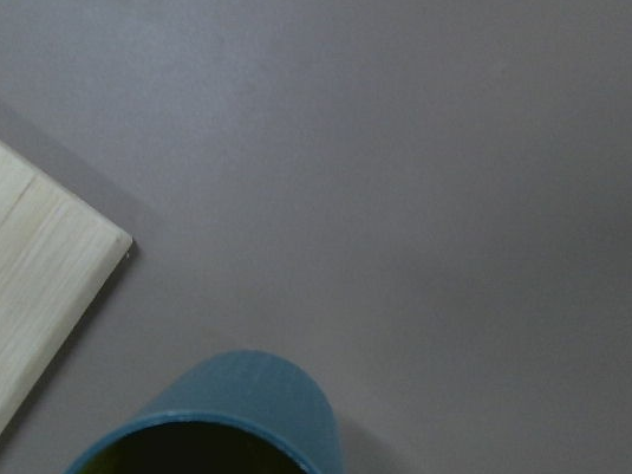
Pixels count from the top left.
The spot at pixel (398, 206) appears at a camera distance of 29.6 cm.
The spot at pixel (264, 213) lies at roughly 30.3 cm from the camera.
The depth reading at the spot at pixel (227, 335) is 29.7 cm.
